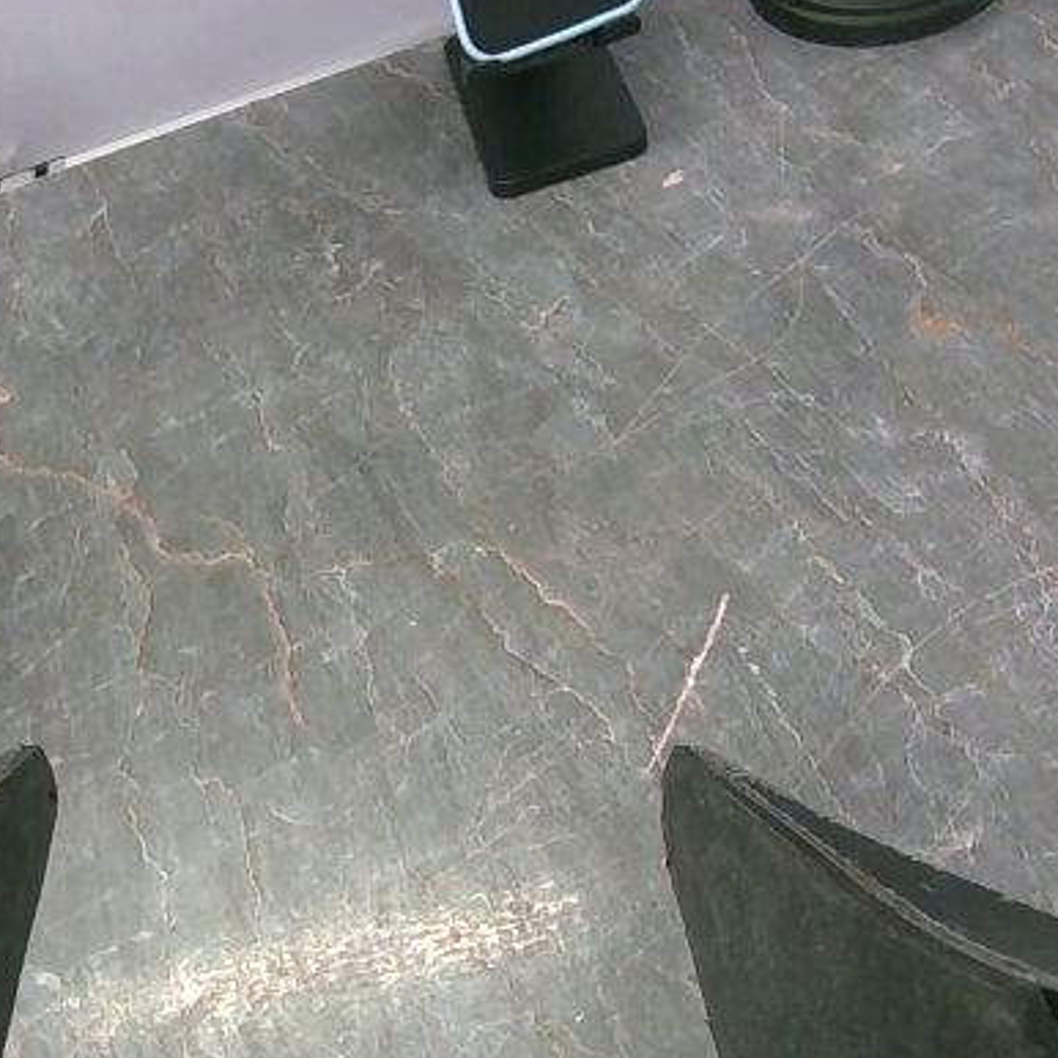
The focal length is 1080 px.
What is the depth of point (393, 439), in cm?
42.1
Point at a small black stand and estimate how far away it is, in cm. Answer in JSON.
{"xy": [555, 119], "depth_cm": 46.7}
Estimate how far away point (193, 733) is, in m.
0.383
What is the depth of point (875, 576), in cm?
34.5
